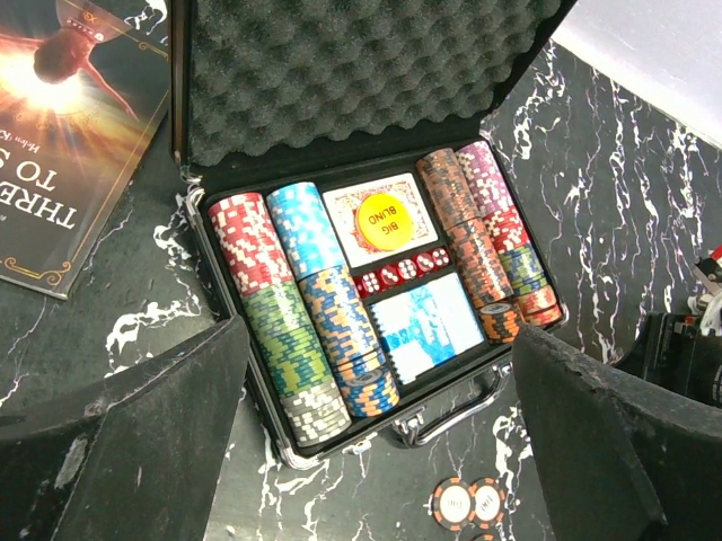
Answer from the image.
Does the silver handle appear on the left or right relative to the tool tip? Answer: right
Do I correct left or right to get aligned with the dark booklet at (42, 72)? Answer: left
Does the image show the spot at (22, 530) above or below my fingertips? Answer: below
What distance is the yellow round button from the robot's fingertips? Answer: 257 millimetres
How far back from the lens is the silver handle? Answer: 386 millimetres
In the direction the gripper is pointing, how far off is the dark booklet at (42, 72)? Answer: 238 millimetres
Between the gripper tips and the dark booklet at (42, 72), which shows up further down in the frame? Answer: the gripper tips
